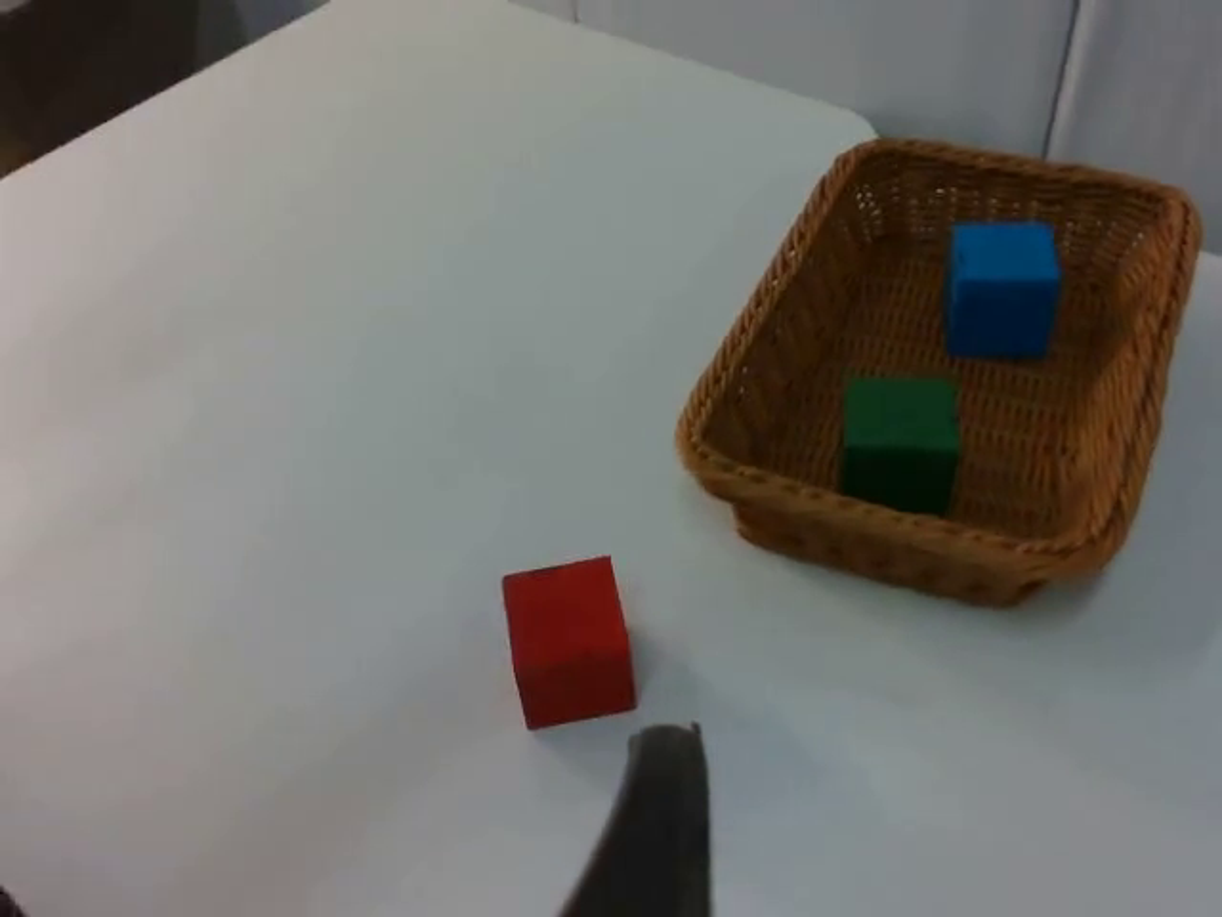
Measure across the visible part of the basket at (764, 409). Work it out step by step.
True span: about 19.6 cm
Edge pixels: (735, 321), (1161, 413)
Span in pixels = sqrt((1161 - 735)^2 + (413 - 321)^2) = 436 px
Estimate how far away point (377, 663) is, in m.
0.534
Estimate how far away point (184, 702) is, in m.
0.528
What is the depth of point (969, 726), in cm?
48.8
